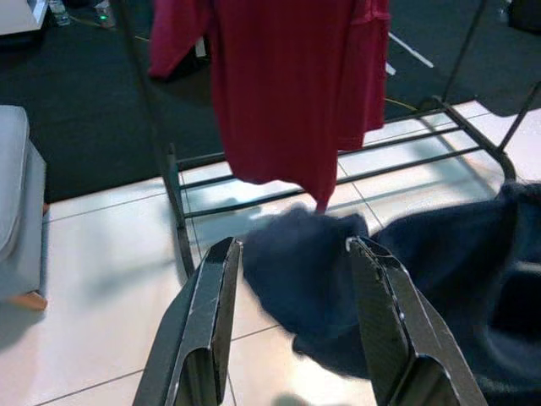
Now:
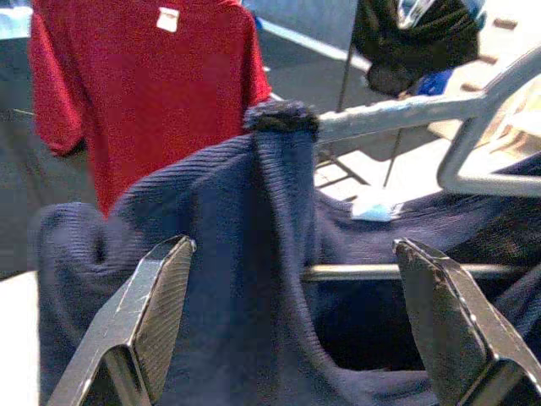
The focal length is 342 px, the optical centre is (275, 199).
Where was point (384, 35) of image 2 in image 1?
out of view
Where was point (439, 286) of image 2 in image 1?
on the gripper
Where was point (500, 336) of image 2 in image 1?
on the gripper
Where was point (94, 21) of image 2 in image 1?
out of view
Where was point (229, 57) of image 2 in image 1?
out of view
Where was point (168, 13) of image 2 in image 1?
out of view
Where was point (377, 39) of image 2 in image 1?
out of view
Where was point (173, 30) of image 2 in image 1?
out of view
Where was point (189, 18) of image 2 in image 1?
out of view
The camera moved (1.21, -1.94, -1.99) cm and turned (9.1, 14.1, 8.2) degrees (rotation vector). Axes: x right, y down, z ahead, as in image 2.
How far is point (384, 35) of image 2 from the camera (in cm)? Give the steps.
In image 1: out of view, so can't triangulate
Estimated depth ~ 87.3 cm
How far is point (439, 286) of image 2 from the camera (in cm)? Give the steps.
In image 1: it moves with the camera, so can't triangulate
Estimated depth ~ 8.3 cm
